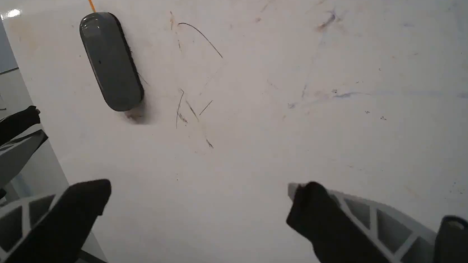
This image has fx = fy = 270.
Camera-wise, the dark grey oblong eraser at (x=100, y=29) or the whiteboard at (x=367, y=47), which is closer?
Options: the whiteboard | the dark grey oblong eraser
the whiteboard
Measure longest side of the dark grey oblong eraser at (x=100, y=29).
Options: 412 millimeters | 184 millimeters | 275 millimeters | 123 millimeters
123 millimeters
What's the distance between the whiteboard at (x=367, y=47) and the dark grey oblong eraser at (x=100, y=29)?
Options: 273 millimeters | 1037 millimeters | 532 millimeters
273 millimeters
